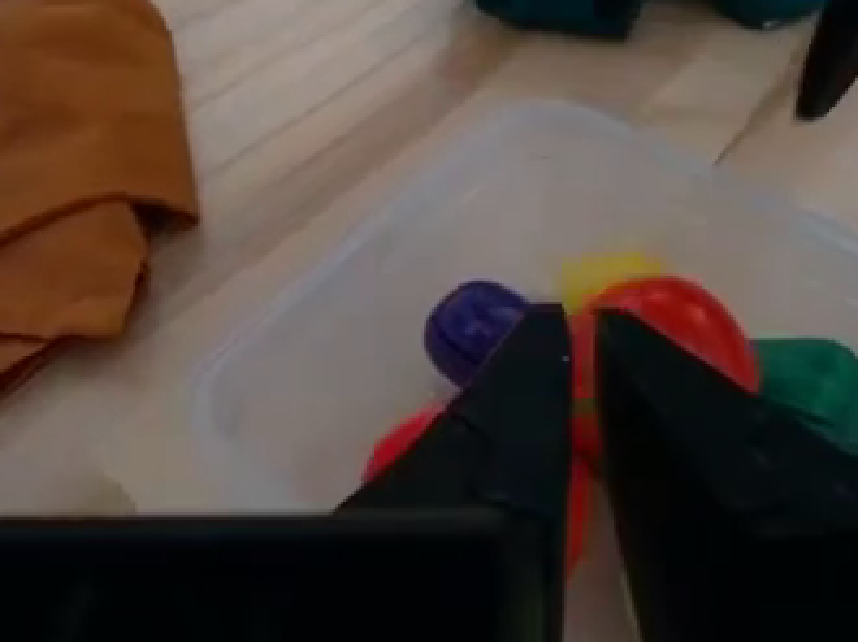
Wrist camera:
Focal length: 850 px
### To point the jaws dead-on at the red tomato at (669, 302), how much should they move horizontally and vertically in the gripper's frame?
Right 3.4 centimetres / down 4.5 centimetres.

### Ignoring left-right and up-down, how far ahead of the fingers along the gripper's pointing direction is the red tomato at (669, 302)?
Around 10.7 centimetres.

